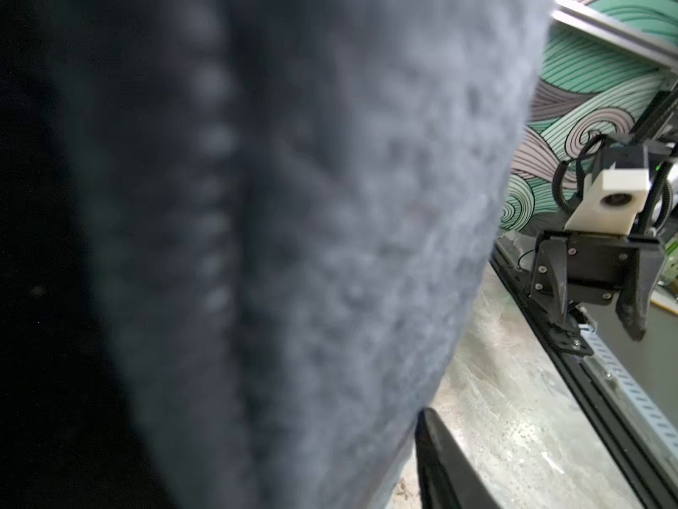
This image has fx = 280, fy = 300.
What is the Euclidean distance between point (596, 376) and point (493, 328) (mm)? About 151 millimeters.
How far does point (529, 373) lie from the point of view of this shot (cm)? About 35.3 centimeters.
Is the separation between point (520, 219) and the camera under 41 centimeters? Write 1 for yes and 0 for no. 0
